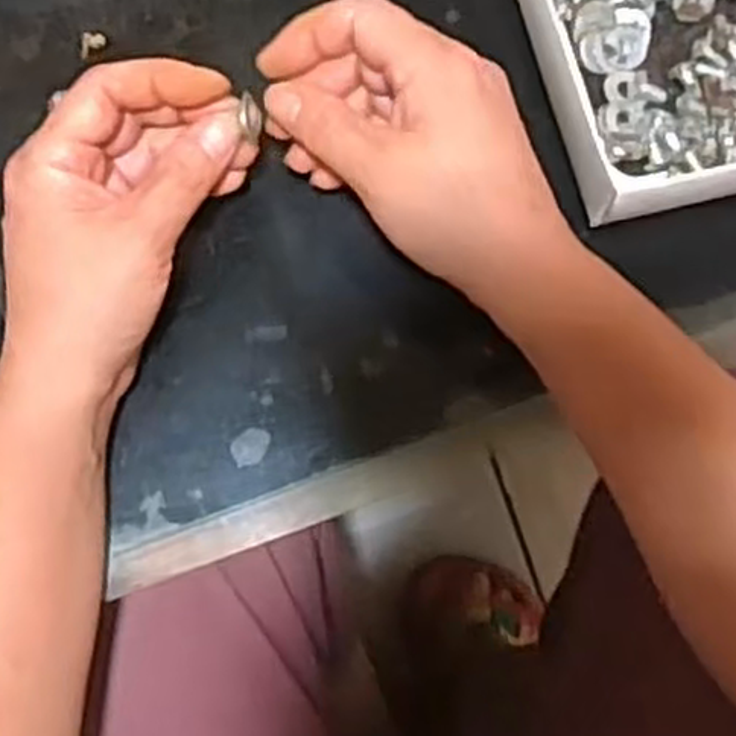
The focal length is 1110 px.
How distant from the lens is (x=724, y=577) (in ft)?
1.182

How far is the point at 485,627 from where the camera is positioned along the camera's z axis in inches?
30.45

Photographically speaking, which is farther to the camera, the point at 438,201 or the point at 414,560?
the point at 414,560

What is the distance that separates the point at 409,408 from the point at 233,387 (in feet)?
0.213

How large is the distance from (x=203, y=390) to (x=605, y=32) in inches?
8.18

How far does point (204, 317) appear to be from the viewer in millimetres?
412

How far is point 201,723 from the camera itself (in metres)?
0.440

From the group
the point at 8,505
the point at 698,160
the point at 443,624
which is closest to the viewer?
the point at 8,505

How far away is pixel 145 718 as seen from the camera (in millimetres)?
436

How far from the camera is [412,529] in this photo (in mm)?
831

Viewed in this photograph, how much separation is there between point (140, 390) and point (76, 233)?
76mm

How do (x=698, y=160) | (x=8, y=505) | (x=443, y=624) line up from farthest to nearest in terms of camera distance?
1. (x=443, y=624)
2. (x=698, y=160)
3. (x=8, y=505)

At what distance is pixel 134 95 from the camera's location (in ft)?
1.199

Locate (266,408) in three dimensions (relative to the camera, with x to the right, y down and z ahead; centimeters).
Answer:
(-3.7, 1.4, 40.9)

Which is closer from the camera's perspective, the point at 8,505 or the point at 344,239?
the point at 8,505

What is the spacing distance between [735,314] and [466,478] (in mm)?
426

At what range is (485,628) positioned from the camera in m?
0.773

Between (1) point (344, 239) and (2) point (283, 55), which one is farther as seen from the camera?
(1) point (344, 239)

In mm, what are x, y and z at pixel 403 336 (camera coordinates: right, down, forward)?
(13, -12, 415)

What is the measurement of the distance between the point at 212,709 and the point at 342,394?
0.448 feet

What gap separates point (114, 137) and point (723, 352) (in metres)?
0.234

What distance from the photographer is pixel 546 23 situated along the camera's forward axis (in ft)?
1.411

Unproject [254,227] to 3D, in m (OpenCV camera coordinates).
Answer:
(-0.043, -0.053, 0.416)
